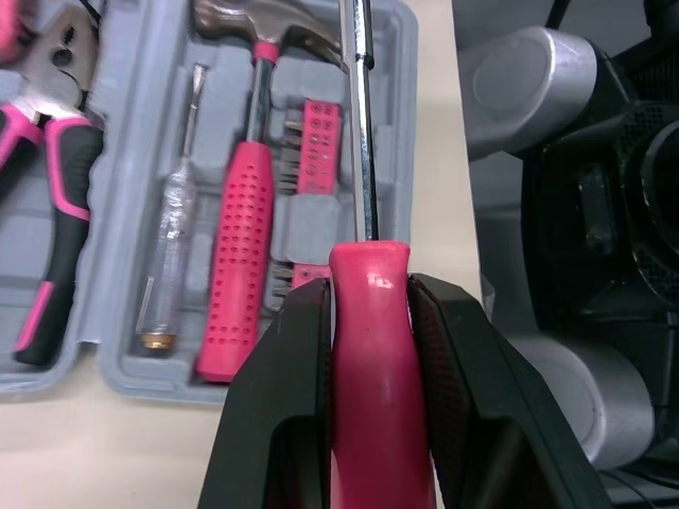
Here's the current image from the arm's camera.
Less than 11 cm from the camera: is that where the pink-handled screwdriver at pixel <368, 361> is? Answer: yes
Could you work out the distance between the point at <124, 39> and the pink-handled screwdriver at pixel <368, 361>? Reply in plain English. Answer: Looks like 19.0 cm.
What's the depth to the point at <6, 302>? Reply in plain English. Answer: I'd estimate 16.2 cm.
Give the depth of the point at <152, 238> relative to the camera. Reply in plain English. Answer: It's 17.1 cm away.
Tell me the distance from the viewpoint to the point at <124, 39>. Reply in plain English. Answer: 18.5 cm or so.
Could you figure out which of the point at <360, 466> and the point at <282, 110> is farther away? Reply in plain English. Answer: the point at <282, 110>
